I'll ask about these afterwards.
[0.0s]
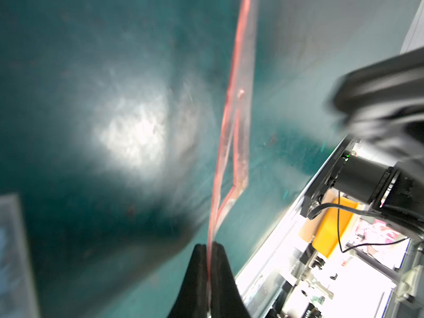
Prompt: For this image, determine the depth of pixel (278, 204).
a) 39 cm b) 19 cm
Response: b

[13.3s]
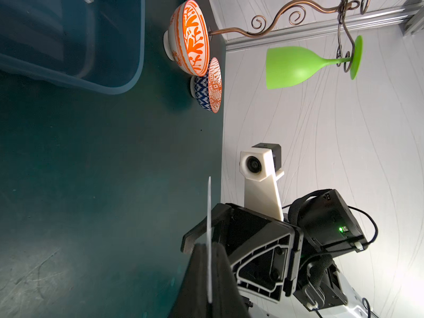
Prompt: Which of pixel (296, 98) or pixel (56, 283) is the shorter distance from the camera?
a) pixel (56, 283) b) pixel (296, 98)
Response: a

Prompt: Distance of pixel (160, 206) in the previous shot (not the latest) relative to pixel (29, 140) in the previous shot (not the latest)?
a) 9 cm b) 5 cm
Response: b

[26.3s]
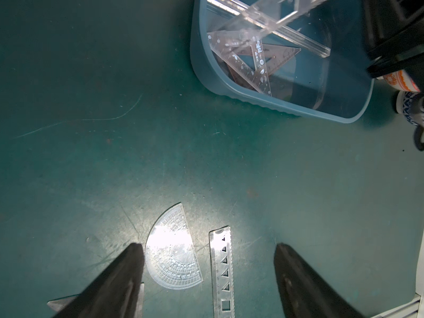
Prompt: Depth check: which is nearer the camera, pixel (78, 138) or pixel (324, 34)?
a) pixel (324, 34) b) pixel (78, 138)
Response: b

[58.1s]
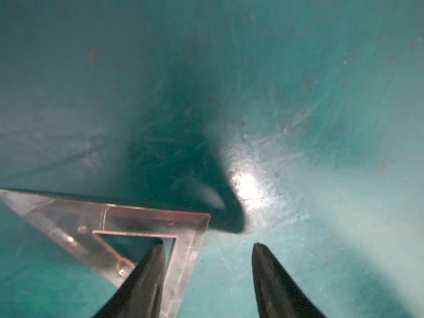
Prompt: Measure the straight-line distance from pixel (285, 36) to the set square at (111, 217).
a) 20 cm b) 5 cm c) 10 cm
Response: c

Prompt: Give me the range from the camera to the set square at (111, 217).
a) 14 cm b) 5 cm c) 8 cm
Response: c

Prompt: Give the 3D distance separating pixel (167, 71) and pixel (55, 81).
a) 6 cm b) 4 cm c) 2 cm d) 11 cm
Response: b

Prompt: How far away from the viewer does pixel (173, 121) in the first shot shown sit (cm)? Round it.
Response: 6 cm

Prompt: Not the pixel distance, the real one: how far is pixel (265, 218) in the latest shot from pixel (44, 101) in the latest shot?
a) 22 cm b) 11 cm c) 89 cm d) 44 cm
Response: b

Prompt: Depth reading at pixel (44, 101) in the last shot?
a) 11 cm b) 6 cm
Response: b

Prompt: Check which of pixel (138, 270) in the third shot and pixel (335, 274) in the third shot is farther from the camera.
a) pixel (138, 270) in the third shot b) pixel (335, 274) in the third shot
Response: b

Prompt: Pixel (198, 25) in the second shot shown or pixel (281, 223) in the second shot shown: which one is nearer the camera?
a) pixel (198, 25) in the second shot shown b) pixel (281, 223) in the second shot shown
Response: b

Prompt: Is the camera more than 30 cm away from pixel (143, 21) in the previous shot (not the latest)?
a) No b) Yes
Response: a

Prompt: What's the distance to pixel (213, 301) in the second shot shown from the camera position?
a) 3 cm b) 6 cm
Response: b

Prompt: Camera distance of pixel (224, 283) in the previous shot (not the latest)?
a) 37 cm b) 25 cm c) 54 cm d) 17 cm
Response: b

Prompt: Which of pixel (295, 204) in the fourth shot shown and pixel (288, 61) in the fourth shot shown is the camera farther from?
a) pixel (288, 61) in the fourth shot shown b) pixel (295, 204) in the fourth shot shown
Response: b

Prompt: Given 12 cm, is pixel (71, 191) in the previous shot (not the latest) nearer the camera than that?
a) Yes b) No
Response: b

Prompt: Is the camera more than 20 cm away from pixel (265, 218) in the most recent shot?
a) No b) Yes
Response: a

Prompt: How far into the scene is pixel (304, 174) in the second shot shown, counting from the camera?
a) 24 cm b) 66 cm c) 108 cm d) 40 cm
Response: b

